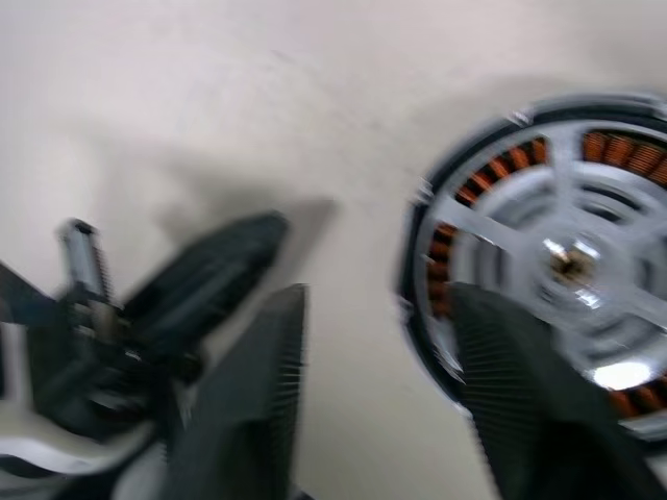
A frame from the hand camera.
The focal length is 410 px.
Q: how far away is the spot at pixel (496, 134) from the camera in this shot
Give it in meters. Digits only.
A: 0.117
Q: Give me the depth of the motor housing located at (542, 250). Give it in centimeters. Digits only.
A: 11.8
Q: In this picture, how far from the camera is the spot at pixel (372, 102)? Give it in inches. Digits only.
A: 6.5
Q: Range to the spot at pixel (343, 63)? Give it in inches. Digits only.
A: 6.8
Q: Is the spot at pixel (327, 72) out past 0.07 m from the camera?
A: Yes.
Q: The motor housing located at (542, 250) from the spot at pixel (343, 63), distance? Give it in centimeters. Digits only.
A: 11.1
